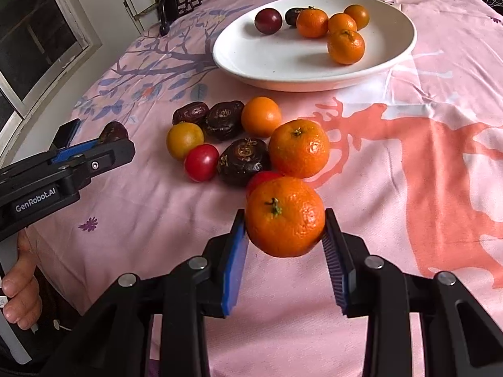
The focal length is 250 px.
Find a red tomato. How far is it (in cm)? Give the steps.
Position in the image: (200, 164)
Opposite edges: (197, 181), (205, 143)
Size in pixels = sqrt((205 - 197)**2 + (181 - 143)**2) = 39 px
Actual size ~ 3.2 cm
Depth = focal length * actual size / size in pixels = 250 * 3.2 / 39 = 20.5 cm
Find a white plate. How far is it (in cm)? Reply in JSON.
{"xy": [285, 61], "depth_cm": 28.2}
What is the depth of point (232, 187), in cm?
19.7
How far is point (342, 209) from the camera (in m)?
0.168
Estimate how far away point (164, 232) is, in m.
0.180
